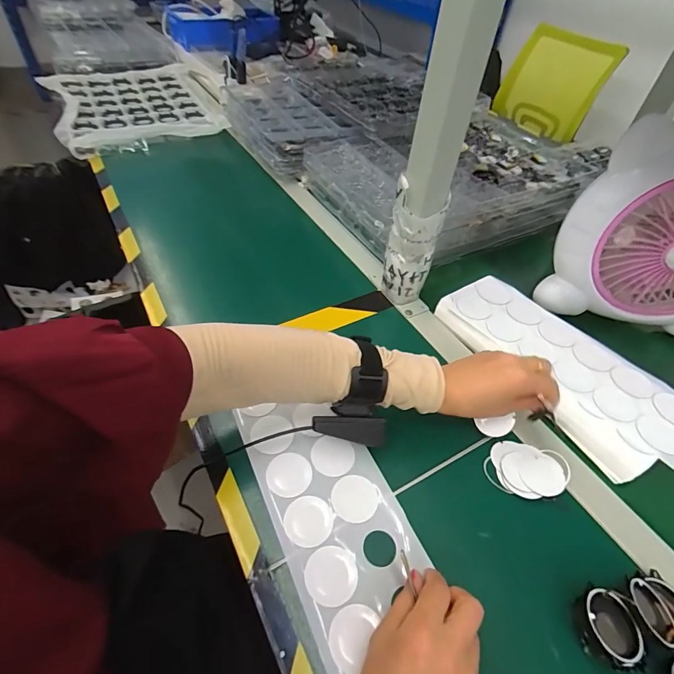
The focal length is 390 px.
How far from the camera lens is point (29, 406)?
20.4 cm

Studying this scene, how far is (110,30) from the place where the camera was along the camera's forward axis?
1.16 metres

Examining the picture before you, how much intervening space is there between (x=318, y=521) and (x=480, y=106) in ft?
2.80

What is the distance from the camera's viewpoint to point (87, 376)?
0.710 ft

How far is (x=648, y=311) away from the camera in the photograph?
535 millimetres

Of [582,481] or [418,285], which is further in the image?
[418,285]

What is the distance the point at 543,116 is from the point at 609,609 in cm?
182.0

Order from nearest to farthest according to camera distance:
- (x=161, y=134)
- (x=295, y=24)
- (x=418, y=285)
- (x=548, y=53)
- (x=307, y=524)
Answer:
1. (x=307, y=524)
2. (x=418, y=285)
3. (x=161, y=134)
4. (x=295, y=24)
5. (x=548, y=53)

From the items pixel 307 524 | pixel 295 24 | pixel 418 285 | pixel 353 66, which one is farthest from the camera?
pixel 295 24

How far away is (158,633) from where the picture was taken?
0.35 m

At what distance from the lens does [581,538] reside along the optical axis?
13.74 inches

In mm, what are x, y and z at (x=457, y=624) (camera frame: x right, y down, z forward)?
(82, 196, 268)

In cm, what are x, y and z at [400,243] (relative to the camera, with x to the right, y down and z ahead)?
(7.9, -11.6, 48.7)

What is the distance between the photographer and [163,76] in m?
1.02

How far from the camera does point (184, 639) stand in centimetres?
35.2

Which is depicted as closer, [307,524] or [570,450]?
[307,524]

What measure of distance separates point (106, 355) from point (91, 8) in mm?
1567

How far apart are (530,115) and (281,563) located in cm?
196.4

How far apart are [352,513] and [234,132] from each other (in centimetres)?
80.6

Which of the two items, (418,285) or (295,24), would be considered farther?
(295,24)

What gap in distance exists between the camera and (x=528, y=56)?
165.9cm

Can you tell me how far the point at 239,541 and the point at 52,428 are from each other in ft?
0.61

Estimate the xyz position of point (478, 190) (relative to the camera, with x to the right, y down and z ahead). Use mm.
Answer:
(231, -240, 642)
